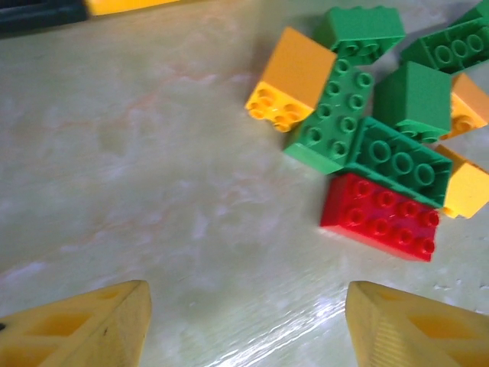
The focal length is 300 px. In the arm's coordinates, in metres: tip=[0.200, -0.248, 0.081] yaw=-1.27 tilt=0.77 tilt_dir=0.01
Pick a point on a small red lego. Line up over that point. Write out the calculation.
Small red lego: pixel (365, 212)
Spot straight below the gripper: (214, 266)
Gap right in the image ≈ 0.079 m
Gap up in the image ≈ 0.030 m
Image right, in the arm's axes = (cos(yaw), sin(yaw)) = (cos(-1.27), sin(-1.27)) = (0.296, -0.955)
Image up, in the arm's axes = (-sin(yaw), cos(yaw)) = (0.955, 0.296)
Move = gap right · image right + gap up · image up = 0.079 · (0.296, -0.955) + 0.030 · (0.955, 0.296) = (0.052, -0.067) m
New position = tip + move = (0.200, -0.248) + (0.052, -0.067) = (0.252, -0.315) m
Distance to move = √(0.052² + (-0.067)²) = 0.085 m
Already lined up (within 0.02 m)? 0.085 ≥ 0.02, so no
